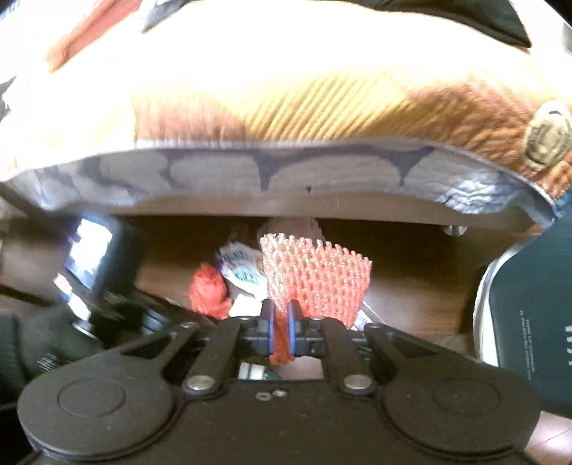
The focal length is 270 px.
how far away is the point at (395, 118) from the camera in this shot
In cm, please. About 16.6 centimetres.
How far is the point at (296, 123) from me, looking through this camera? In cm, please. 18.6 centimetres from the camera.
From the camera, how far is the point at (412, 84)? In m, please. It's about 0.145 metres away.
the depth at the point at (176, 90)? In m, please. 0.181 metres or so.
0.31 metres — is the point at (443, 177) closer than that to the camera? Yes.
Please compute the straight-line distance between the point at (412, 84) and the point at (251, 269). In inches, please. They're about 15.2 inches apart.
